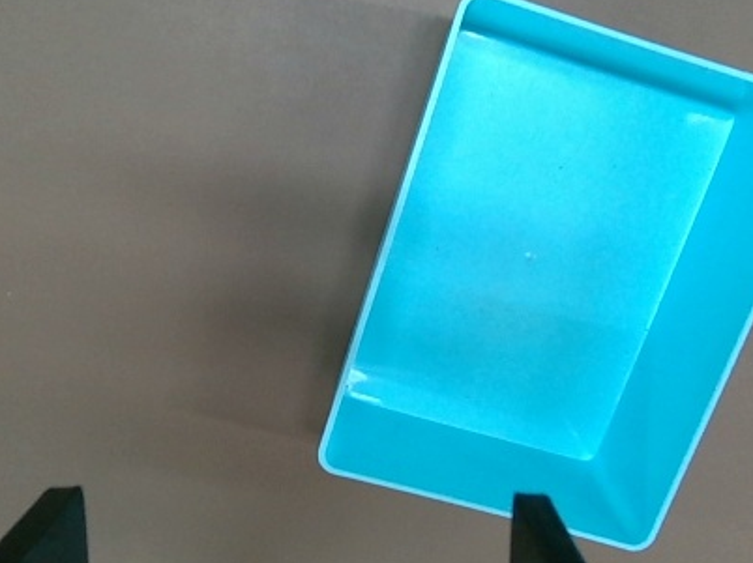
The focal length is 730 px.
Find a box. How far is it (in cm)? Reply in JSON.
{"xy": [752, 302], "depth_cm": 46.4}
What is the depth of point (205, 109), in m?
0.525
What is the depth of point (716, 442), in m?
0.592
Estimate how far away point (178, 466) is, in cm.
59.3
